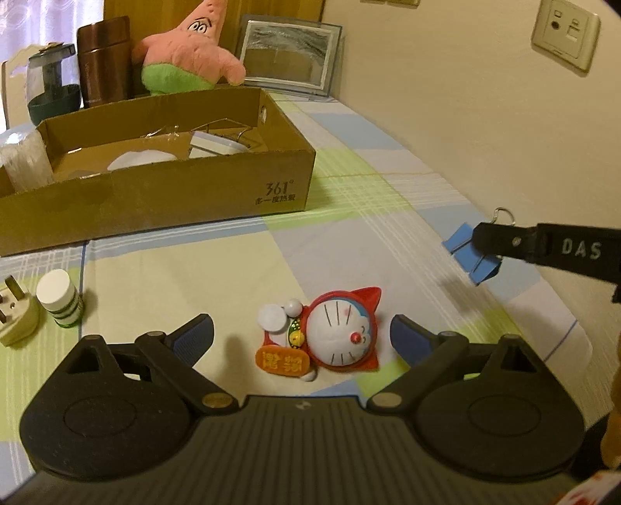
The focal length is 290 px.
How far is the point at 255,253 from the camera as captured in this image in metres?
0.231

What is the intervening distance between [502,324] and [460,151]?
0.840 ft

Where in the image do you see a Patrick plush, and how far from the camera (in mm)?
(186, 51), 388 mm

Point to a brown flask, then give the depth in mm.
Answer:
(103, 58), 335 mm

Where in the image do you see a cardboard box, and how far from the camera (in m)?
(186,194), 0.217 m

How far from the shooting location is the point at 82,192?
0.574 ft

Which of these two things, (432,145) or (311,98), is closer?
(432,145)

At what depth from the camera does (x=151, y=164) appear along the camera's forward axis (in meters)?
0.187

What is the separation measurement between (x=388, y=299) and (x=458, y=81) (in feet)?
1.087

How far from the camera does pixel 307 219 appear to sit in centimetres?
27.1

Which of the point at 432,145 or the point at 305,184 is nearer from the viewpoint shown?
the point at 305,184

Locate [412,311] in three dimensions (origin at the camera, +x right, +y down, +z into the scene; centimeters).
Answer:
(8.6, 5.0, 21.2)

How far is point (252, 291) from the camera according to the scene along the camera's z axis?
8.06 inches

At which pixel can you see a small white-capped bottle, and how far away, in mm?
(60, 297), 139 mm

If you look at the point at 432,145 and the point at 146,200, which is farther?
the point at 432,145

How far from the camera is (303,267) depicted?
229 millimetres

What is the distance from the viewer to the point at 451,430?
0.151 feet

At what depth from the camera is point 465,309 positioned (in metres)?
0.219

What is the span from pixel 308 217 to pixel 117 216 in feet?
0.568

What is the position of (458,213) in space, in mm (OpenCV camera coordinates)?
(196, -42, 328)

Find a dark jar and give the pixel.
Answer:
(51,85)

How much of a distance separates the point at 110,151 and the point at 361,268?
1.144 ft

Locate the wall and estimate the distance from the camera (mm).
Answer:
(465, 116), 329 mm
